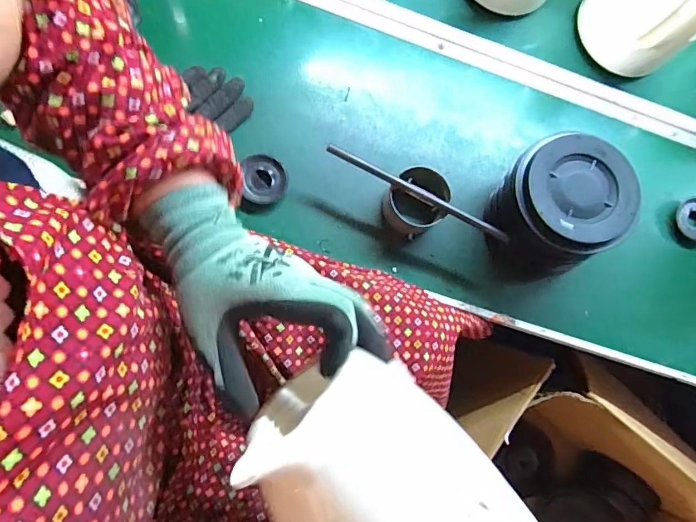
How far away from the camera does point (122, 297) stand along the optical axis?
261 millimetres

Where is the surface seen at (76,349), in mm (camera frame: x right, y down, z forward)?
(-141, 46, 230)

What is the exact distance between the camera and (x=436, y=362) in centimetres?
46.8

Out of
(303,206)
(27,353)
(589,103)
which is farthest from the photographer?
(589,103)

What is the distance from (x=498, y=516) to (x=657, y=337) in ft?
1.48

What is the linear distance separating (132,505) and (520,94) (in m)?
0.66

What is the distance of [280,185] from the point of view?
553 mm

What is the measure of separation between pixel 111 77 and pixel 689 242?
0.72 m

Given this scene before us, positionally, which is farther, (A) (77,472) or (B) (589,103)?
(B) (589,103)

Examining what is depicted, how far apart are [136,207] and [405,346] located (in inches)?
11.03

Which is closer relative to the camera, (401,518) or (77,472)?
(77,472)

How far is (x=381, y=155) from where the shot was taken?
59.3 cm

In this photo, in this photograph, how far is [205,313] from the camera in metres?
0.28

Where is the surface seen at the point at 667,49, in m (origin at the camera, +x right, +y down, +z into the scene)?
(0.428, -0.283, 0.596)

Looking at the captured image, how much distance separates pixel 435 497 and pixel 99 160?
30.1 cm

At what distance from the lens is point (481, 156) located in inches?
23.91

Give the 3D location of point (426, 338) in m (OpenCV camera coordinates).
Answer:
(0.081, 0.079, 0.459)

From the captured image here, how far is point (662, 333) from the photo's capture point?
0.61m

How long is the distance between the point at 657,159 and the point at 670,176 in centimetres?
2.9

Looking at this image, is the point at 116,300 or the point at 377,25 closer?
the point at 116,300

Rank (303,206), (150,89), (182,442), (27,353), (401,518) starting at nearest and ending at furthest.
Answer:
(27,353) → (401,518) → (150,89) → (182,442) → (303,206)

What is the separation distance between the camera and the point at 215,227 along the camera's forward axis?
0.31 metres

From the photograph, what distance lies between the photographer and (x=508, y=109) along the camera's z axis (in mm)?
629
